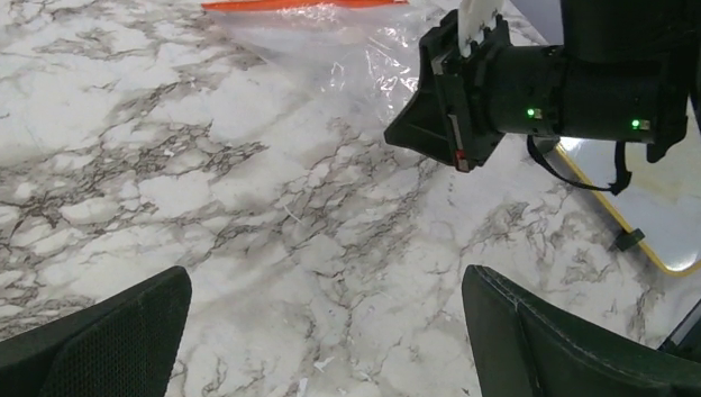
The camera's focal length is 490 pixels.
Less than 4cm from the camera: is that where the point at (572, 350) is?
no
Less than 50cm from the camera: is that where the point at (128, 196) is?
yes
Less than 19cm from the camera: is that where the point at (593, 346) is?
yes
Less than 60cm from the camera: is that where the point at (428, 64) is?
yes
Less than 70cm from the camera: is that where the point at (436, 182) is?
yes
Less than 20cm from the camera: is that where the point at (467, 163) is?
no
